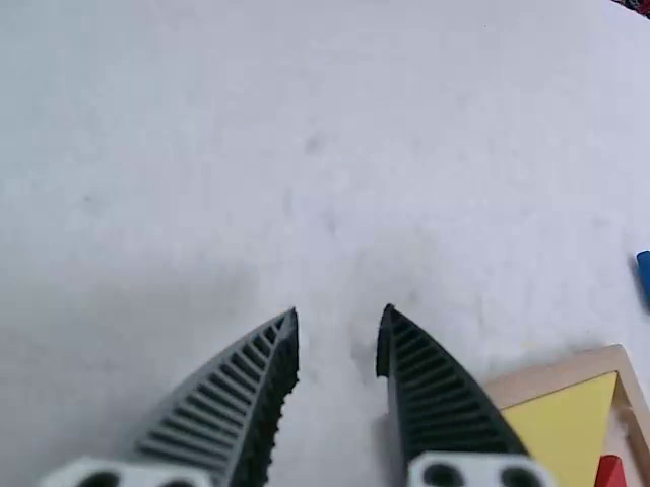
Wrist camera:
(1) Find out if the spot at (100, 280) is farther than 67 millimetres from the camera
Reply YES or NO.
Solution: YES
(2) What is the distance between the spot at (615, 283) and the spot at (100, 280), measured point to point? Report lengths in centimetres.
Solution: Straight line: 21.8 centimetres.
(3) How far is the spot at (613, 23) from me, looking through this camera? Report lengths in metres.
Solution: Close to 0.283 metres.
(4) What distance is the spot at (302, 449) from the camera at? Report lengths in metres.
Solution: About 0.146 metres.
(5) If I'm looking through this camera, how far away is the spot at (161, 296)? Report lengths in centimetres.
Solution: The spot at (161, 296) sits about 14.6 centimetres away.
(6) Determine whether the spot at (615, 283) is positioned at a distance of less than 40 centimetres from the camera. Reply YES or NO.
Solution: YES
